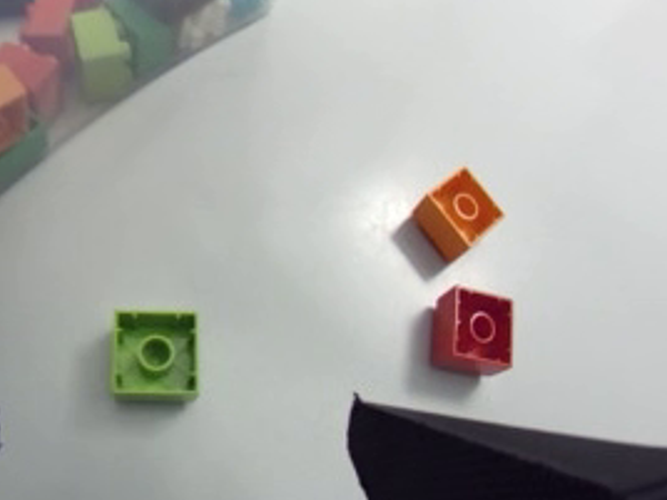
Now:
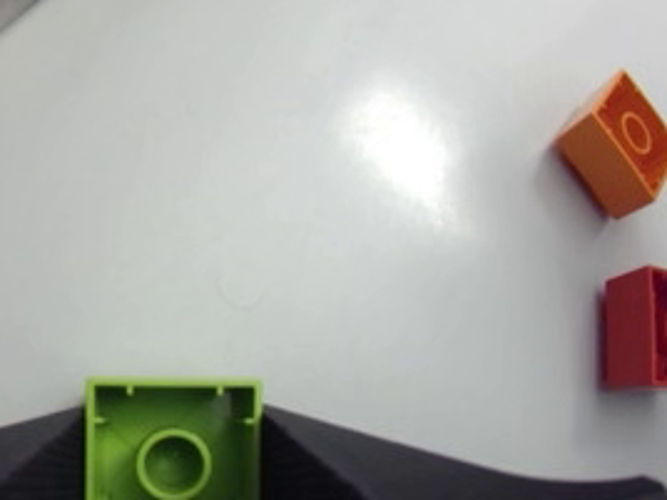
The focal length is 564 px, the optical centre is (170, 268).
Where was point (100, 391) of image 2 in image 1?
[120, 316]
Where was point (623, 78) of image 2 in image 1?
[462, 172]
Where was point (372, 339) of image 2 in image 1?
[270, 315]
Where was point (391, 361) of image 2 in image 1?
[281, 329]
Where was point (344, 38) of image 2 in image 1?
[279, 147]
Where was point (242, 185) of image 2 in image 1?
[206, 227]
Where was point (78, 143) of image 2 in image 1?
[119, 196]
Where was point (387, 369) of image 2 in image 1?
[278, 333]
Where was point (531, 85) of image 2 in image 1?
[405, 178]
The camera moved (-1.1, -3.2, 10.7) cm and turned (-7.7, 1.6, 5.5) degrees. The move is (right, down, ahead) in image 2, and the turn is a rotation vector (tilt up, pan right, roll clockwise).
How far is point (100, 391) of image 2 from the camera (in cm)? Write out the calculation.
Same point in image 1: (120, 316)
Lens distortion: small
Without the rotation = (120, 316) rotated by (7.7, -1.6, -5.5) degrees = (105, 246)
Shift in y = 246 − 391 = -145 px
Pixels from centre = 246 − 268 = -22 px
Depth = (focal length × move down − pixels from centre × move ahead) ÷ shift = (564 × (-3.2) − (-22) × 10.7) ÷ (-145) = (-1804.8 − (-235.4)) ÷ (-145) = -1569.4 ÷ (-145) = 10.8 cm
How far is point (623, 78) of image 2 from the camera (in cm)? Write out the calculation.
Same point in image 1: (462, 172)
Lens distortion: too large to triangulate
Depth ≈ 12.2 cm
